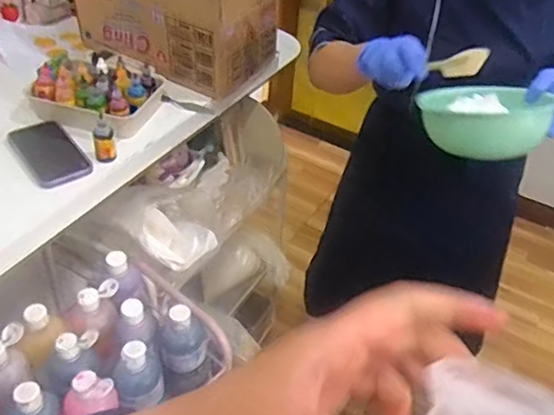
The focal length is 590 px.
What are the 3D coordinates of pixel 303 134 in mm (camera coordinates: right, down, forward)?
(115, -315, 2510)

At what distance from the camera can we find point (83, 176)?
888 millimetres

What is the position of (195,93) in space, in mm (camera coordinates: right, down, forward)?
(-138, -197, 1012)

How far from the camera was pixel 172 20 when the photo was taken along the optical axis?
39.57 inches

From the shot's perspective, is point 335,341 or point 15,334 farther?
point 15,334

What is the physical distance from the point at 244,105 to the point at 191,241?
35.8cm

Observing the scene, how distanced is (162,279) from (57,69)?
15.06 inches

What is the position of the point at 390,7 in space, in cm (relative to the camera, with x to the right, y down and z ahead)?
(18.1, -32.0, 91.4)

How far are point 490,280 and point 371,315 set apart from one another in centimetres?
101.9

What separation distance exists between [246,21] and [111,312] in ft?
1.697

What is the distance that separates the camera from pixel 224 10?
950 millimetres

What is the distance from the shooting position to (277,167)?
1.314m

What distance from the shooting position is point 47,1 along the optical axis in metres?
1.184

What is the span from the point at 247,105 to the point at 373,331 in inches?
40.75

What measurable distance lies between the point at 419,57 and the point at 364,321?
514 millimetres

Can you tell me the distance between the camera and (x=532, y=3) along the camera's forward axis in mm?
836

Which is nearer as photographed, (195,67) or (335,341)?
(335,341)

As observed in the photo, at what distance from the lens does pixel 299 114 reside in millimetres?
2361

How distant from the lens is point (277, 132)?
1287mm

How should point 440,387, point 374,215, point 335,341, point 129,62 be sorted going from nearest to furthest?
point 440,387, point 335,341, point 129,62, point 374,215

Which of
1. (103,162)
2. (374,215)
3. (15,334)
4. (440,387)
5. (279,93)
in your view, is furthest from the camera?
(279,93)

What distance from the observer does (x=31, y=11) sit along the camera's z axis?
117.2 centimetres

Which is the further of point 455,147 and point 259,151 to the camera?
point 259,151
